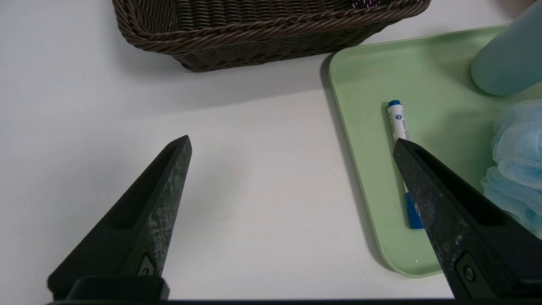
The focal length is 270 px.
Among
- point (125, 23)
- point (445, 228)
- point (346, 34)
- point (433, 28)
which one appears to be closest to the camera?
point (445, 228)

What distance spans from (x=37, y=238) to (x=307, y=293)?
28.1cm

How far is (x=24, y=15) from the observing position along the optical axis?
360 mm

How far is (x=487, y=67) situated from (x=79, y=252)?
40.5 centimetres

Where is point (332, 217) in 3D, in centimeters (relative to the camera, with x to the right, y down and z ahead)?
(6.5, 6.6, 29.0)

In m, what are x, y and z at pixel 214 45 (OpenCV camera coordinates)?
(-0.049, -0.096, 0.239)

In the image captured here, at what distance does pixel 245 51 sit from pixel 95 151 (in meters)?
0.203

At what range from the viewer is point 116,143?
0.309m

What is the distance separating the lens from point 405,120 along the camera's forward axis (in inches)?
12.08

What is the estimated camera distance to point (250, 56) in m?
0.318

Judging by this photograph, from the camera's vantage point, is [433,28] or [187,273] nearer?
[187,273]

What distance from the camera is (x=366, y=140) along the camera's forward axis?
12.35 inches

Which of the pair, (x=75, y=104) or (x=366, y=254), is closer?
(x=366, y=254)

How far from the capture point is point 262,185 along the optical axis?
0.299 m

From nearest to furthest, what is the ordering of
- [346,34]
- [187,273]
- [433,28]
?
[187,273] → [346,34] → [433,28]

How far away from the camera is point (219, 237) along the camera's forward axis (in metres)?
0.282

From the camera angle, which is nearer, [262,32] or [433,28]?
[262,32]

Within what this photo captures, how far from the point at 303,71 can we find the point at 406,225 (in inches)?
8.39

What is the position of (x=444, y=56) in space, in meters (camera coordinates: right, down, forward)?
(0.226, -0.128, 0.351)

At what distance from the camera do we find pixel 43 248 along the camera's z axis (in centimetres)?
27.5

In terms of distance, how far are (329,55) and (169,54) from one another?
0.202m

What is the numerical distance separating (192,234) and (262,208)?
7.7cm

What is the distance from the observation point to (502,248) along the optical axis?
6.6 centimetres
